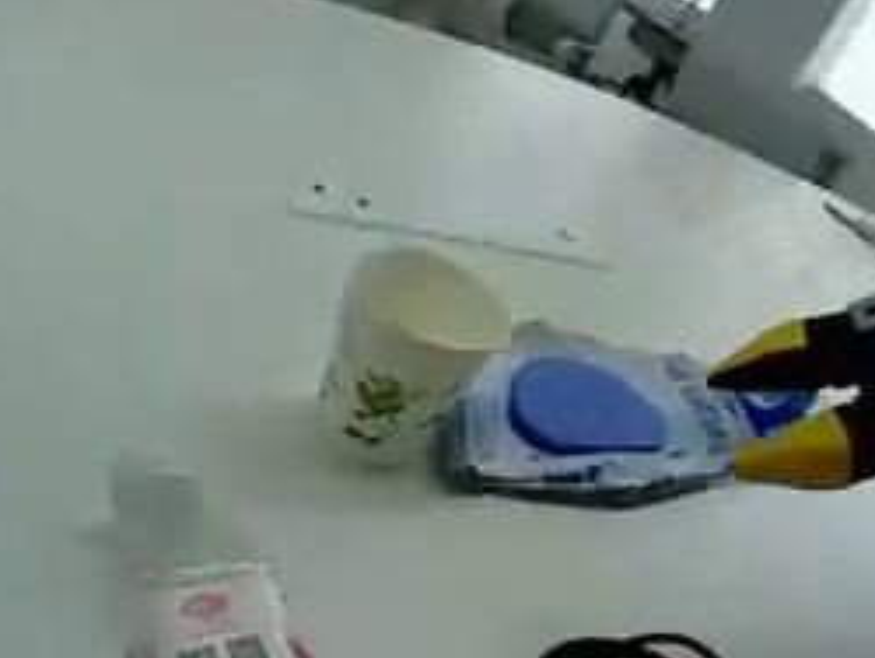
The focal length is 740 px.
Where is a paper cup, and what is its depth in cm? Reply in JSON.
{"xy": [400, 348], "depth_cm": 28.5}
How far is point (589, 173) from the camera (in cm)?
81.0
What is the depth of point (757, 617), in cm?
37.3
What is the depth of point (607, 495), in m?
0.39
